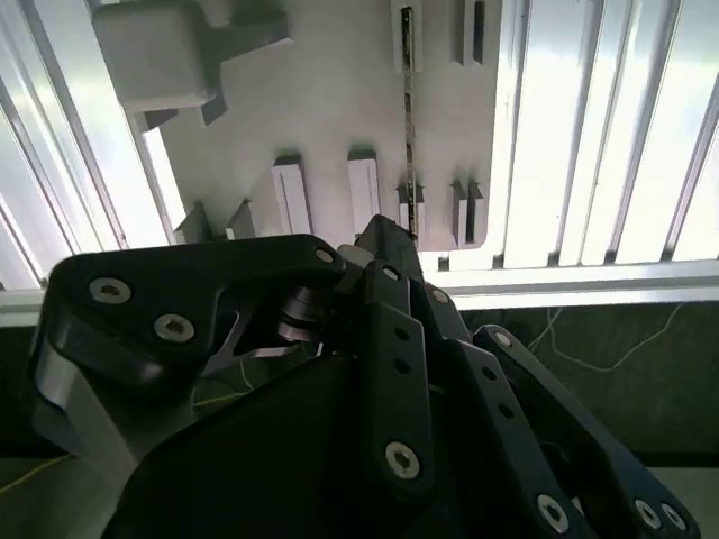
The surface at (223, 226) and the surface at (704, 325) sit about 1600 millimeters from each other.
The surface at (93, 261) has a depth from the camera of 77 millimeters.
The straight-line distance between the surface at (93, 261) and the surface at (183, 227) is 214 millimeters.
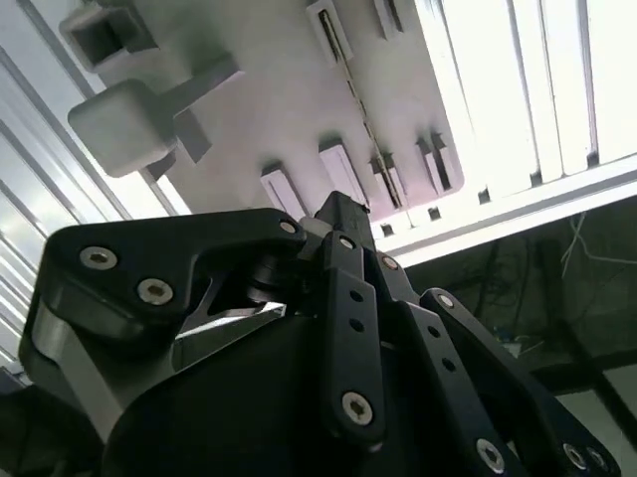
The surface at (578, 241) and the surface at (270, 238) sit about 1428 millimeters from each other.
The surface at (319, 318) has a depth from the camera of 89 millimeters.
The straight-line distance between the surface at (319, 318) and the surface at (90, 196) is 306 millimeters.
